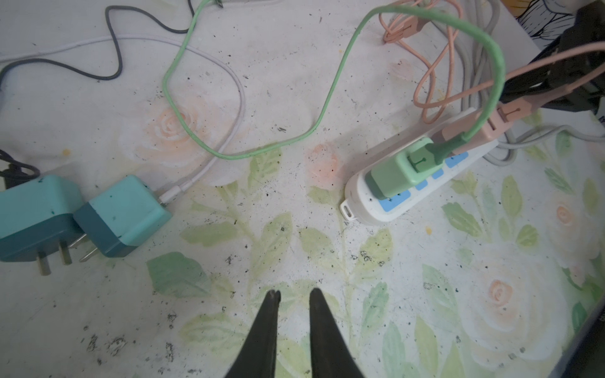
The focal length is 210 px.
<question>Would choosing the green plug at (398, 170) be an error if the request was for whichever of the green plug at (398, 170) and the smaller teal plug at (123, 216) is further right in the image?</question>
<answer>No.</answer>
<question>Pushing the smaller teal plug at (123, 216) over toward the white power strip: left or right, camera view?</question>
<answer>Right.</answer>
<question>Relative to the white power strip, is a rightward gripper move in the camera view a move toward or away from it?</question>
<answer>Toward.</answer>
